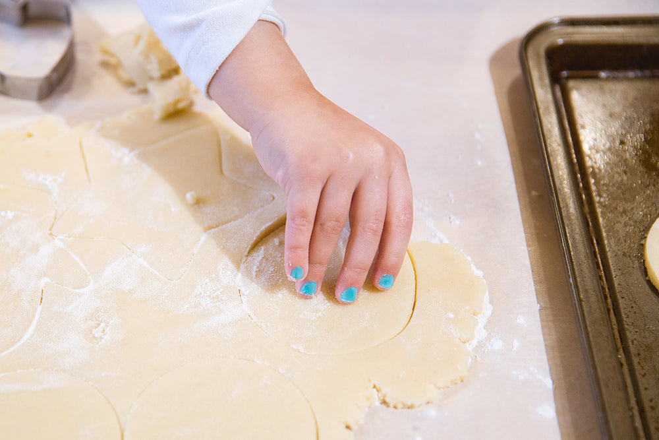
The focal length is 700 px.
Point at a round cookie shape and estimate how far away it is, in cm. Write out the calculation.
Position in the image: (323, 307)
Endpoints: (239, 284), (406, 324)
Size in the image = sqrt((406 - 239)^2 + (324 - 284)^2) = 172 px
Real size ≈ 6.7 cm
Distance from the camera = focal length * real size / size in the image = 700 * 6.7 / 172 = 27.3 cm
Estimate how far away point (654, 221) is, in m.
0.306
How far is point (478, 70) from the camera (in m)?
0.376
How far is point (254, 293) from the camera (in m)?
0.277
